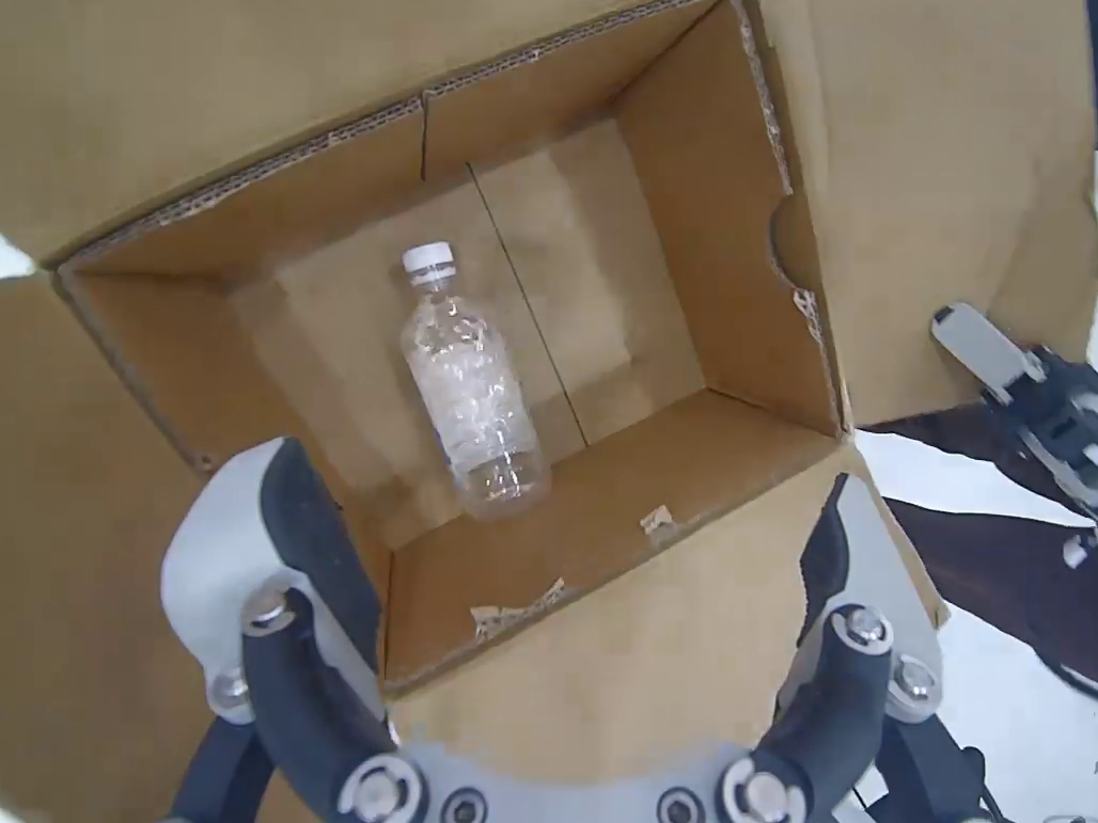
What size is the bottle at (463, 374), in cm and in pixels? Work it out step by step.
Actual span ≈ 18.0 cm
Edges: (415, 248), (516, 510)
Span in pixels = √((516 − 415)² + (510 − 248)²) = 281 px
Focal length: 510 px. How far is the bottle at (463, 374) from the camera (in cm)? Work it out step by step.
Distance = focal length × actual span / span in pixels = 510 × 18.0 / 281 = 32.7 cm
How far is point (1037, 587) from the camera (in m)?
0.649
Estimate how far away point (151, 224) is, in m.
0.172
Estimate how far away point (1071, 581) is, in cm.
61.2
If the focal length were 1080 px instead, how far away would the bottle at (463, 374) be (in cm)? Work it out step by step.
Distance = focal length × actual span / span in pixels = 1080 × 18.0 / 281 = 69.2 cm
